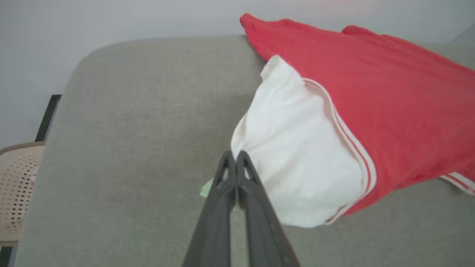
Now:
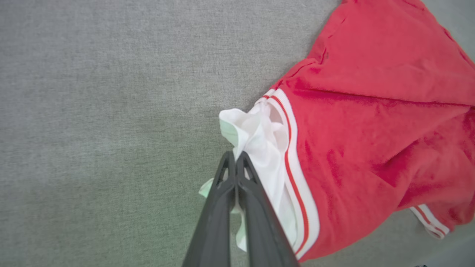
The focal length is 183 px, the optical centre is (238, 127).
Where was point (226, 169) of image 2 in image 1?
on the gripper
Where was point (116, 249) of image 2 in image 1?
out of view
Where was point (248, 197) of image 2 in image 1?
on the gripper
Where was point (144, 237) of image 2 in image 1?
out of view
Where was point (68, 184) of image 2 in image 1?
out of view
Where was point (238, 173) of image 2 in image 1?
on the gripper
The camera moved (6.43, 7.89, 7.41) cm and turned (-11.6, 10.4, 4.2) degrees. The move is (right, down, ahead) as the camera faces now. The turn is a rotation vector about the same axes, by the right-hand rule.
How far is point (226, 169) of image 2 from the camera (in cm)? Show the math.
Match in image 1: it moves with the camera, so can't triangulate
Depth by eye ≈ 9.0 cm
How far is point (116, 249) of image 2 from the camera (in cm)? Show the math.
Match in image 1: out of view, so can't triangulate
Depth by eye ≈ 12.2 cm
